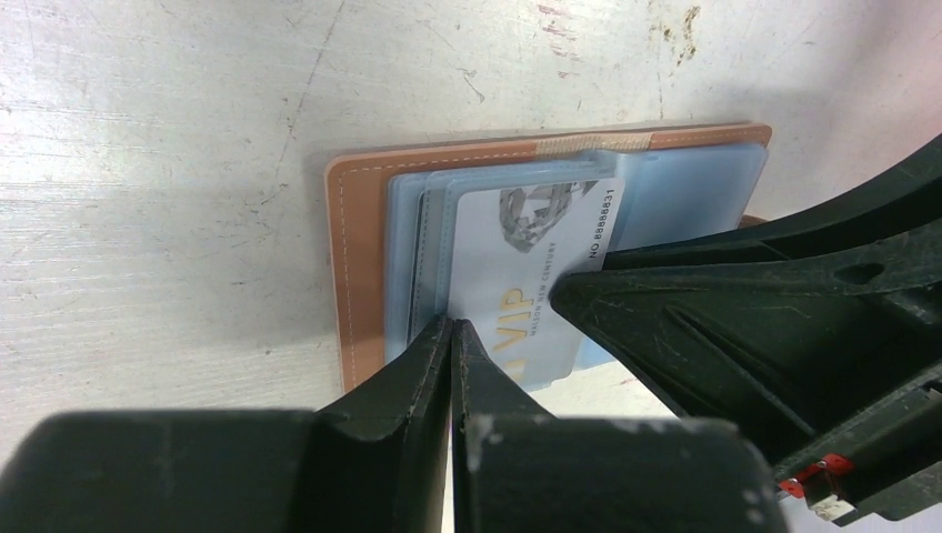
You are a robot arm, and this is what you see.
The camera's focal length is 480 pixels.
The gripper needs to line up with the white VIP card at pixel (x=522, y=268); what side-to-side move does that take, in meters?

0.022 metres right, more or less.

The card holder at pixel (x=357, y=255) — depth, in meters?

Close to 0.132 metres.

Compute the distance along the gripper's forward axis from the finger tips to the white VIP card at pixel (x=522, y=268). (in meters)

The white VIP card at pixel (x=522, y=268) is 0.016 metres ahead.

